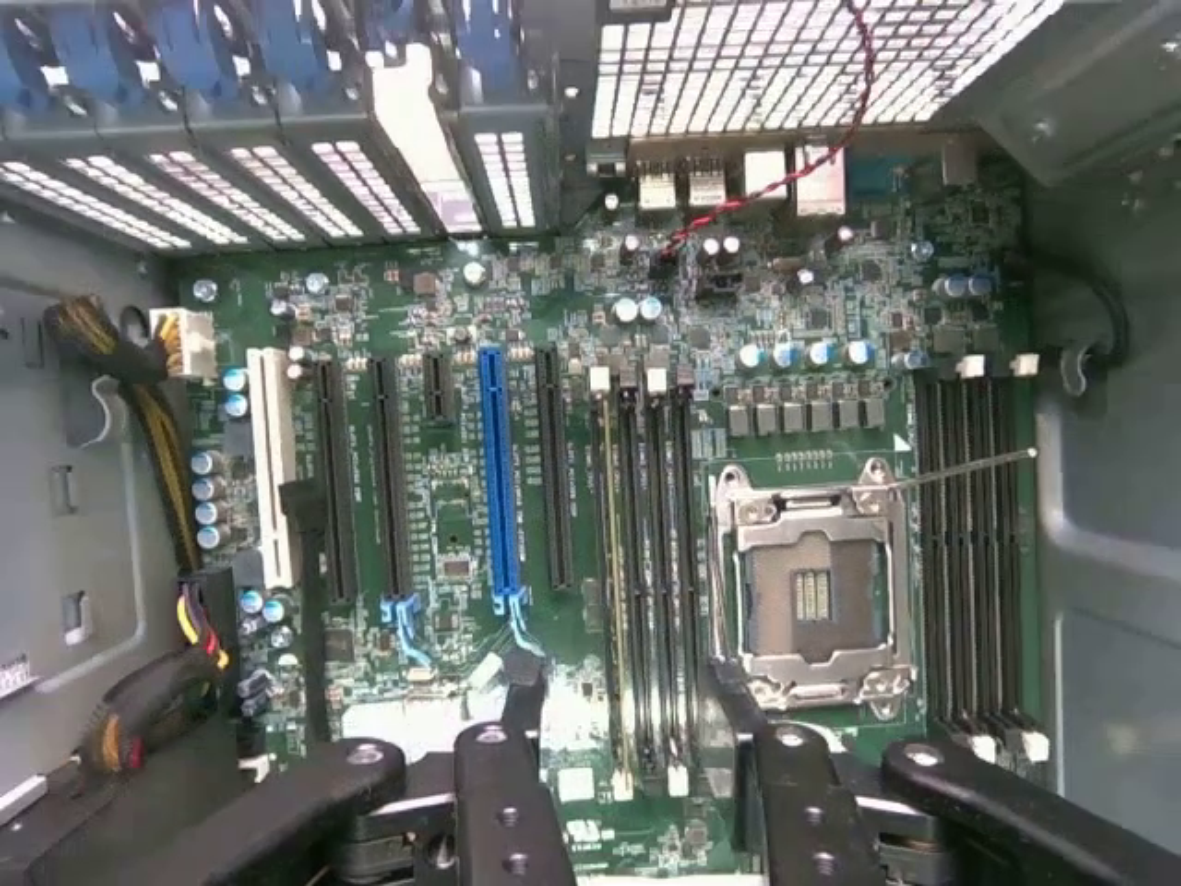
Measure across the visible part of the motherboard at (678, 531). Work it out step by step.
Real size ≈ 30.9 cm
Opposite edges: (239, 599), (1030, 477)
Apparent size = √((1030 - 239)² + (599 - 477)²) = 800 px
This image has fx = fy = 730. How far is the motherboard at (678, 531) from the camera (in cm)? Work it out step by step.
Distance = focal length × real size / apparent size = 730 × 30.9 / 800 = 28.2 cm
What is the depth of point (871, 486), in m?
0.279
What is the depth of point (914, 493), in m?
0.284
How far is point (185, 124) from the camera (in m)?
0.165
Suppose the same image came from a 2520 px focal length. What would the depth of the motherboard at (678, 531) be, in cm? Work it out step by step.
Distance = focal length × real size / apparent size = 2520 × 30.9 / 800 = 97.3 cm
